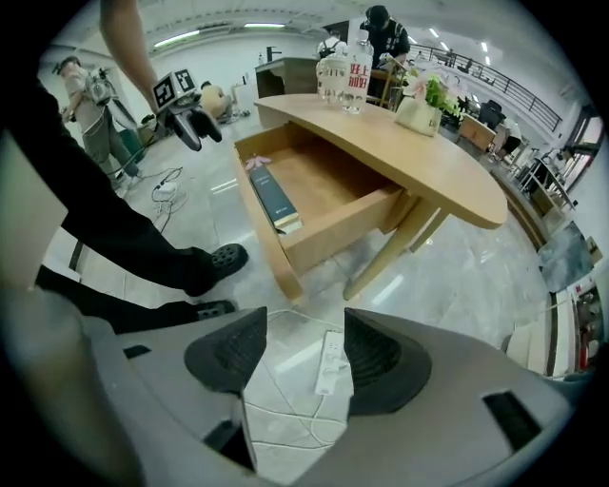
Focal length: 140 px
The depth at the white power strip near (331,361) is 34.0cm.
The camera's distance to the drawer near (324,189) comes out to 26.9cm.
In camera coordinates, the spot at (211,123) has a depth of 25.4cm.
